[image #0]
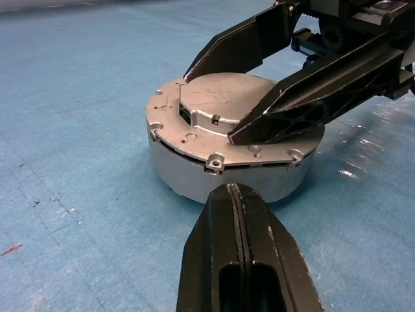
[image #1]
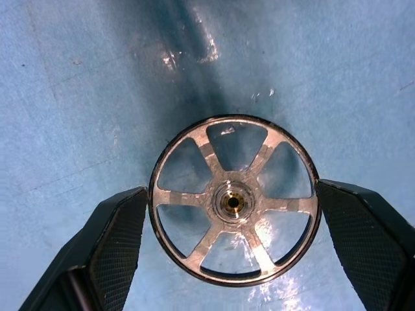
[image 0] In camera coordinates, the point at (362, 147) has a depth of 186 mm.
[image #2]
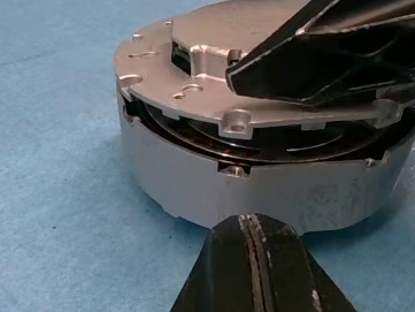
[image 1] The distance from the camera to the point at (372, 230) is 70 mm.
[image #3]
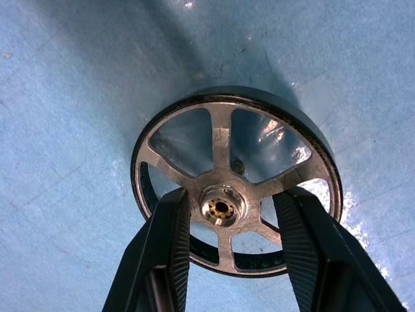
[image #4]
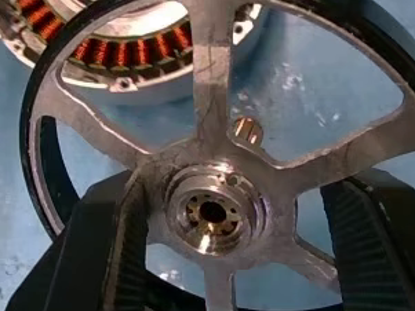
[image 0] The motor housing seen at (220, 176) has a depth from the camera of 105 mm.
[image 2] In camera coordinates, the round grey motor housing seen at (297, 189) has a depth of 116 mm.
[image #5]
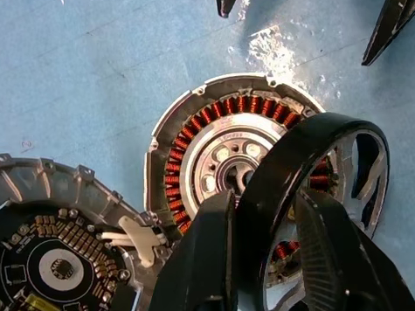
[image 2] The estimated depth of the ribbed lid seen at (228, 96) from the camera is 116 mm.
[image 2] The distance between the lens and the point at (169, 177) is 124 mm.
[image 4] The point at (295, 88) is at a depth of 179 mm.
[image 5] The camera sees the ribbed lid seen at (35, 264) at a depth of 122 mm.
